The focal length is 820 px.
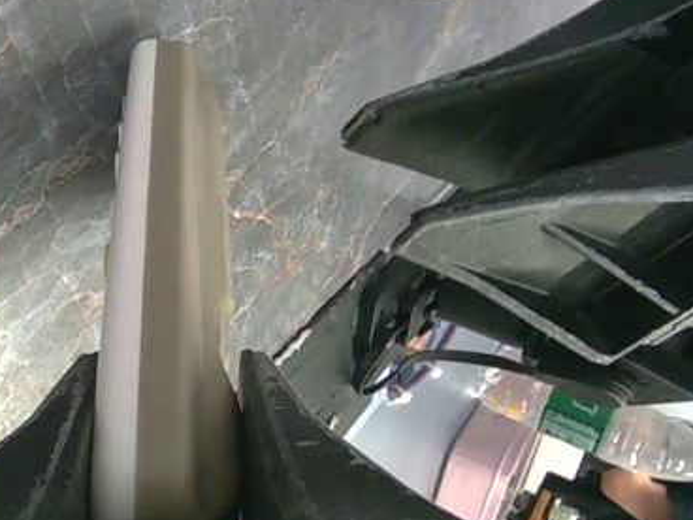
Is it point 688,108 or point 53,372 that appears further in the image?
point 688,108

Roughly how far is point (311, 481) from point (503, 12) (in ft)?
1.396

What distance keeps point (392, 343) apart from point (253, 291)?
0.178 metres

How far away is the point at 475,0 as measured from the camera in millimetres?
422

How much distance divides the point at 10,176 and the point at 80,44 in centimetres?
3.4

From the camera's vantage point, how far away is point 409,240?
0.648 feet

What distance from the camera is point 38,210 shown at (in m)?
0.185

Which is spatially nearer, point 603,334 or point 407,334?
point 603,334

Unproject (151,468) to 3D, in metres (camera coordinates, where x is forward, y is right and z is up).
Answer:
(0.103, -0.025, -0.027)

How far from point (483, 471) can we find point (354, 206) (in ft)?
1.677

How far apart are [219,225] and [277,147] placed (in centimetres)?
13.8

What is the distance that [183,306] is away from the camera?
12.3 cm

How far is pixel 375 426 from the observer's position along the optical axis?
1.786 feet

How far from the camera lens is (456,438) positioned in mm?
842

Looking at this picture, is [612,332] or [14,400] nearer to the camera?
[14,400]

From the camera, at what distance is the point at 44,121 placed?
0.177 metres

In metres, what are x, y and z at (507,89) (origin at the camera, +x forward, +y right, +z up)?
(0.220, 0.039, 0.043)

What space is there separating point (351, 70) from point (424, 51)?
0.257 feet

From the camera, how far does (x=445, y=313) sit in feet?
1.630

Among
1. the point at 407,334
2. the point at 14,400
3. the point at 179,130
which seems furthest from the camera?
the point at 407,334

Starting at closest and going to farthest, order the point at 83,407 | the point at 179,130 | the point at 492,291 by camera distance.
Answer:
1. the point at 83,407
2. the point at 179,130
3. the point at 492,291

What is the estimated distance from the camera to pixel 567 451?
1.494 m

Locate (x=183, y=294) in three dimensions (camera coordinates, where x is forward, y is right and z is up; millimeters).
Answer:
(125, -26, -5)
